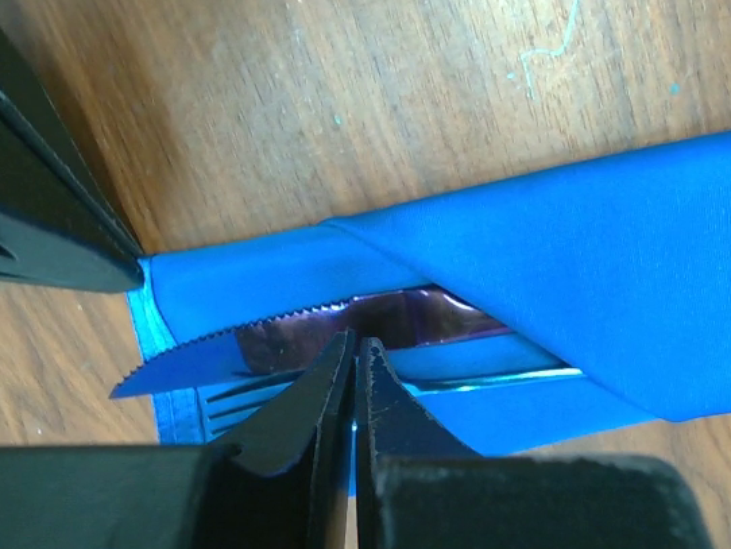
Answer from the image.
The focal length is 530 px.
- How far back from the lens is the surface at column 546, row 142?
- 15.7 cm.
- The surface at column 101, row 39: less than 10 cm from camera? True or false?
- False.
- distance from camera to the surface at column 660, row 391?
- 15.5 cm.
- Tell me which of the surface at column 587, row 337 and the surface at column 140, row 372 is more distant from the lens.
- The surface at column 140, row 372.
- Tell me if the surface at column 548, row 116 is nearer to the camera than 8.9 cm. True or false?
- False.
